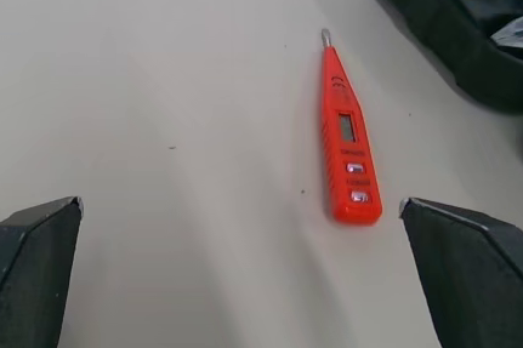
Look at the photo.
A grasp on the slim orange tester screwdriver at (347, 146) requires a jaw opening of about 1.7 centimetres.
The slim orange tester screwdriver at (347, 146) lies at roughly 18.2 centimetres from the camera.
